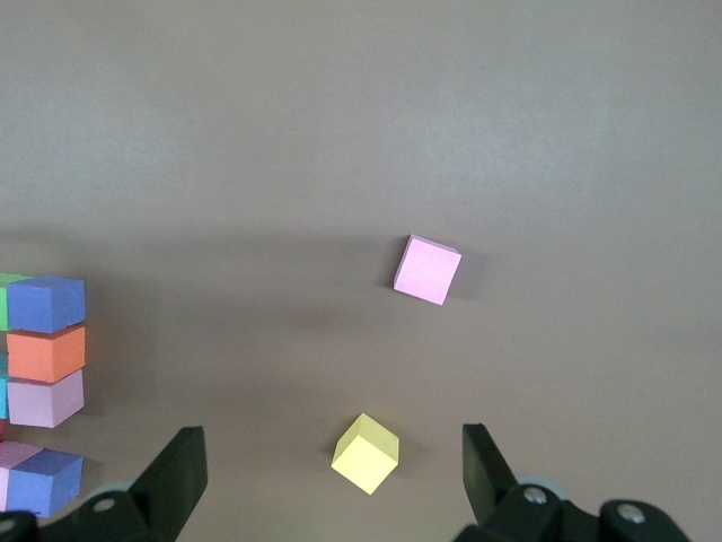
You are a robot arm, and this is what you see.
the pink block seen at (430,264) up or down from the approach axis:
up
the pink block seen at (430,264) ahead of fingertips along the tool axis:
33 cm
